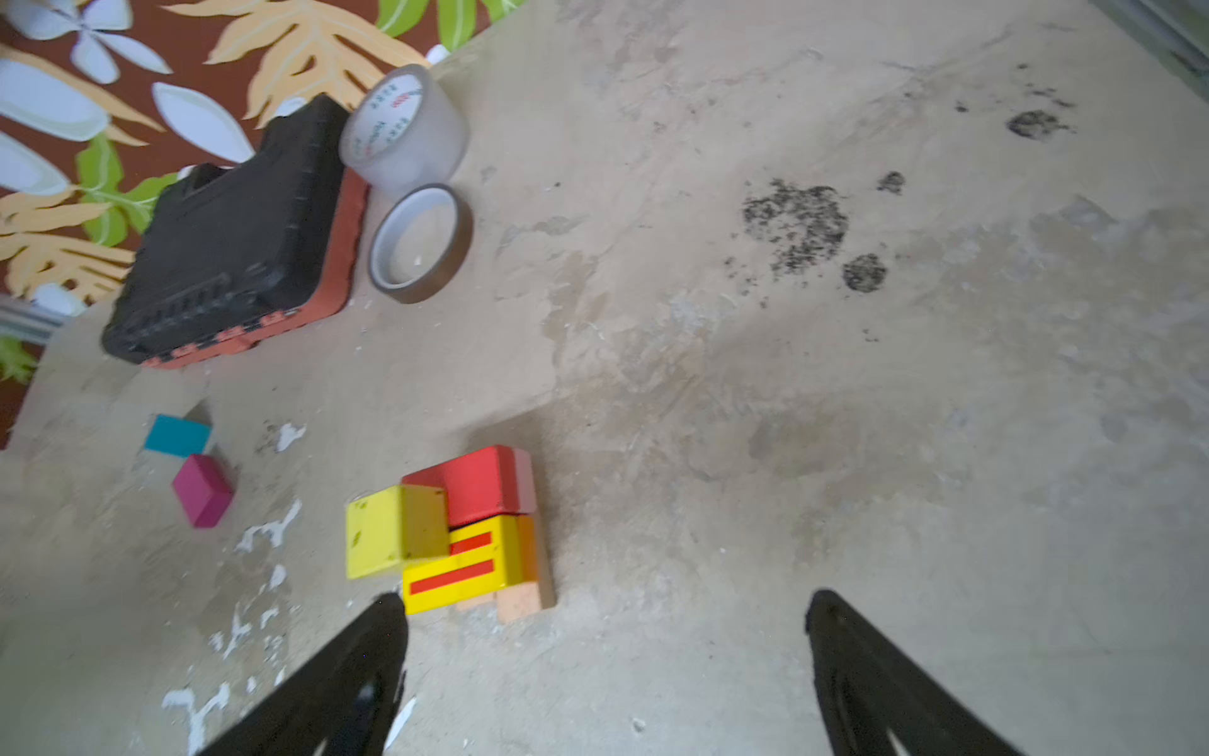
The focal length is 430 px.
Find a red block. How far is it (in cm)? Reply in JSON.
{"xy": [485, 481], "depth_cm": 19.7}
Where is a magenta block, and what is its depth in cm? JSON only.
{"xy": [203, 492], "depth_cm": 33.1}
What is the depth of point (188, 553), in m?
0.340
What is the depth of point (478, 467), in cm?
20.1
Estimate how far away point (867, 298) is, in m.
0.199
